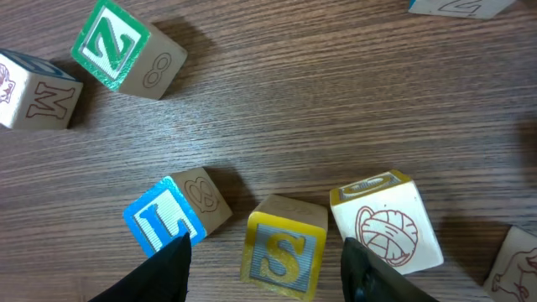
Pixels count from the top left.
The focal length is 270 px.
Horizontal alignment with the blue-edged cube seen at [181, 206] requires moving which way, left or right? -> From what I can see, left.
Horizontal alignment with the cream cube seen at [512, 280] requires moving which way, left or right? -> From what I can see, right.
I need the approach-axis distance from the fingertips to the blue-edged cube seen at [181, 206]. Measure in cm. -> Still 2 cm.
